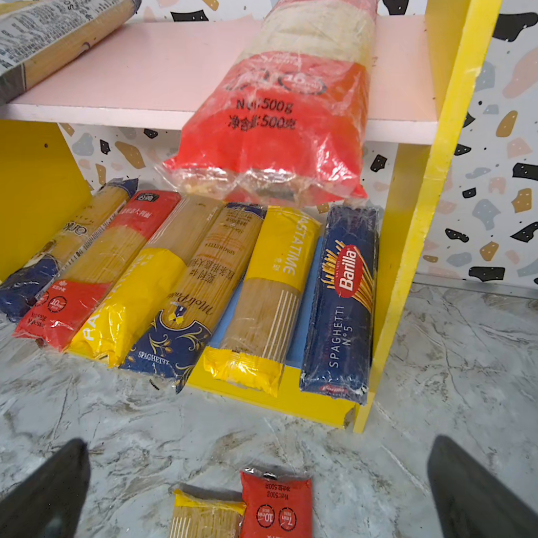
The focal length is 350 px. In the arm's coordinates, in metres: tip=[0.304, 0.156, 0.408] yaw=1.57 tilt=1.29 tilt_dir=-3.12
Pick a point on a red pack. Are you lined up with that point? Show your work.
Red pack: at (292, 103)
Spot straight below the gripper: below the image
Error right in the image ≈ 0.019 m
Error up in the image ≈ 0.103 m
Image right, in the arm's axes = (cos(yaw), sin(yaw)) = (cos(1.57), sin(1.57)) = (0.001, 1.000)
Image up, in the arm's axes = (-sin(yaw), cos(yaw)) = (-1.000, 0.001)
Move = error right × image right + error up × image up = 0.019 × (0.001, 1.000) + 0.103 × (-1.000, 0.001) = (-0.103, 0.019) m
Goal = tip + move = (0.304, 0.156) + (-0.103, 0.019) = (0.201, 0.175) m
Distance to move = √((-0.103)² + 0.019²) = 0.105 m
Lined up (within 0.02 m)? 0.105 ≥ 0.02, so no
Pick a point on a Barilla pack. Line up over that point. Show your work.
Barilla pack: at (345, 295)
Spot straight below the gripper: below the image
Error right in the image ≈ 0.081 m
Error up in the image ≈ 0.219 m
Image right, in the arm's axes = (cos(yaw), sin(yaw)) = (cos(1.57), sin(1.57)) = (0.001, 1.000)
Image up, in the arm's axes = (-sin(yaw), cos(yaw)) = (-1.000, 0.001)
Move = error right × image right + error up × image up = 0.081 × (0.001, 1.000) + 0.219 × (-1.000, 0.001) = (-0.219, 0.081) m
Goal = tip + move = (0.304, 0.156) + (-0.219, 0.081) = (0.085, 0.237) m
Distance to move = √((-0.219)² + 0.081²) = 0.233 m
Already lined up (within 0.02 m)? 0.233 ≥ 0.02, so no
